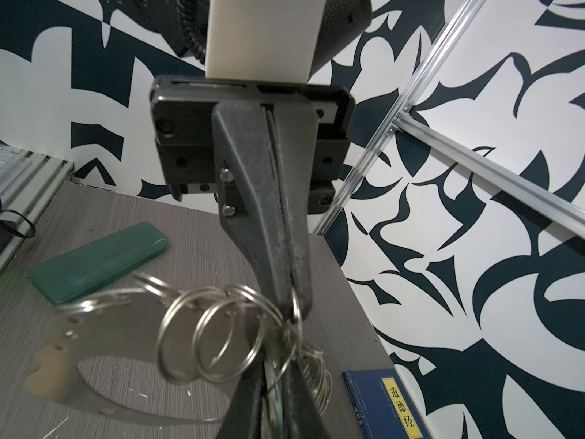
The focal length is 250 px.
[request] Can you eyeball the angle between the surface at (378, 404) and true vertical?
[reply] approx. 87 degrees
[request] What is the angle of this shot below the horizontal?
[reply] approx. 28 degrees
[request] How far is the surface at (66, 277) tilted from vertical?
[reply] approx. 85 degrees
